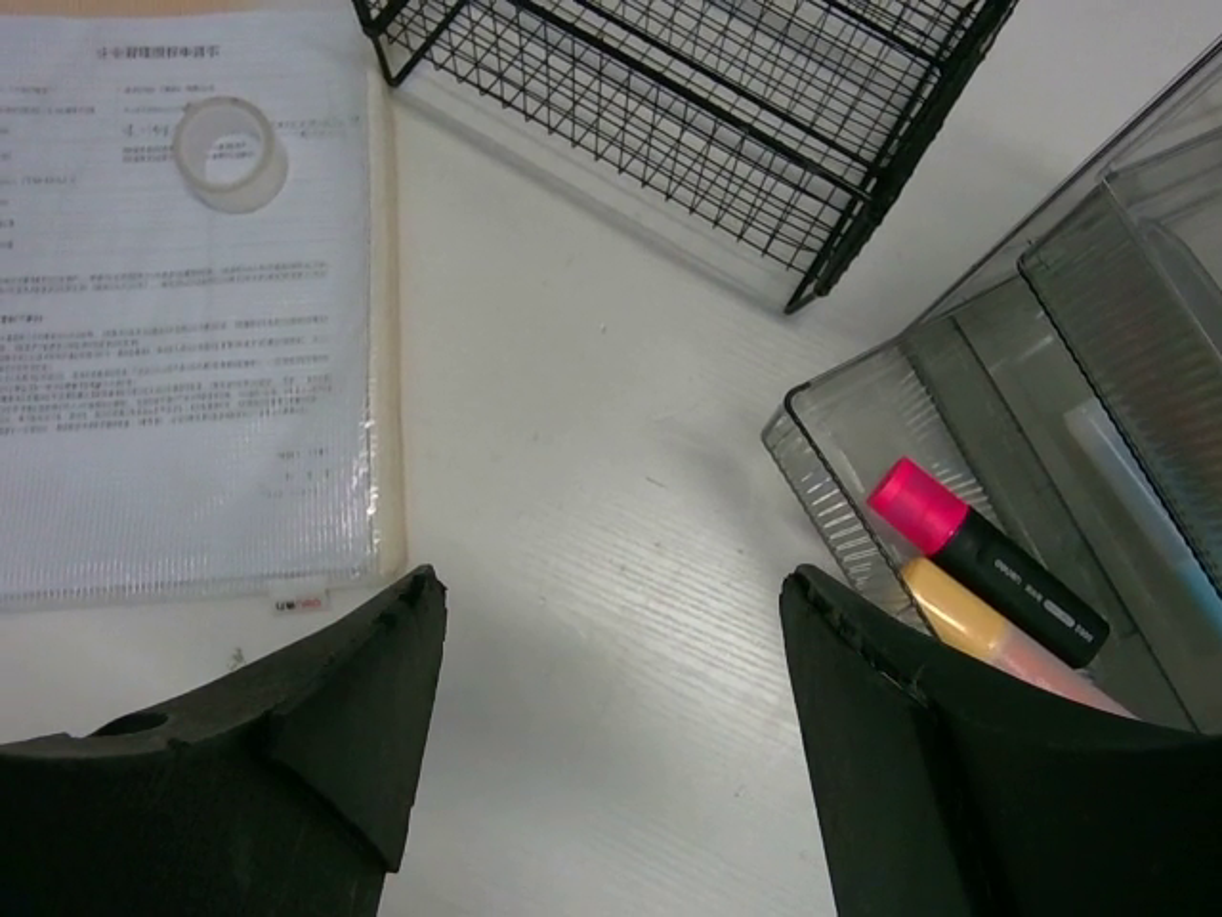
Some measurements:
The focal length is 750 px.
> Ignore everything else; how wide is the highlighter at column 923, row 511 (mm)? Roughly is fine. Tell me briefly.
Measured across, the highlighter at column 923, row 511 comes to 25 mm.
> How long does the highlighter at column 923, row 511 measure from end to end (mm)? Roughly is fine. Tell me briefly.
The longest side of the highlighter at column 923, row 511 is approximately 104 mm.
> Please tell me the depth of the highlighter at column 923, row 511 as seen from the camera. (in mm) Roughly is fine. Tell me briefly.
The distance between the lens and the highlighter at column 923, row 511 is 290 mm.
